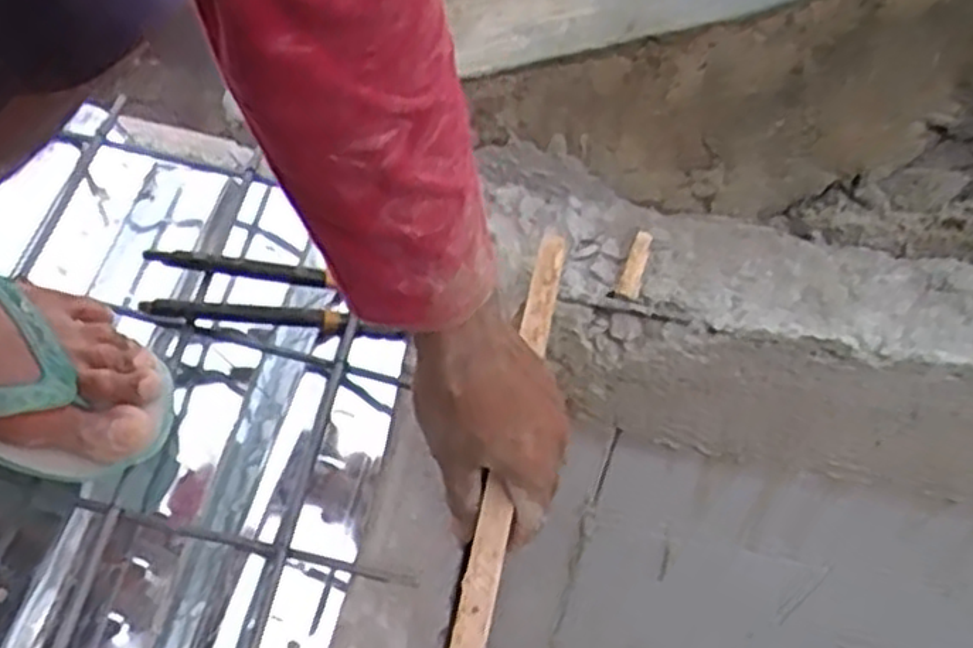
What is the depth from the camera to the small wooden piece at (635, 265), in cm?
67.5
